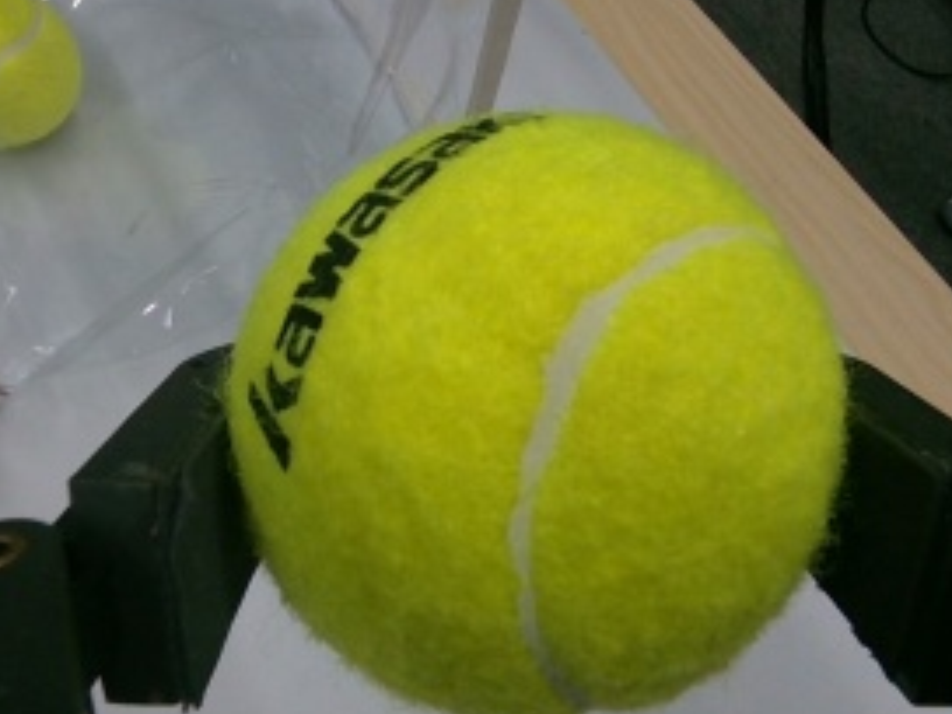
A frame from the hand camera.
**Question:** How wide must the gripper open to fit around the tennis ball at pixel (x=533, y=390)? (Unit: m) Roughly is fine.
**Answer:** 0.06 metres.

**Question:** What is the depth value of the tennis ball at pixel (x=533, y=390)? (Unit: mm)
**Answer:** 62 millimetres.

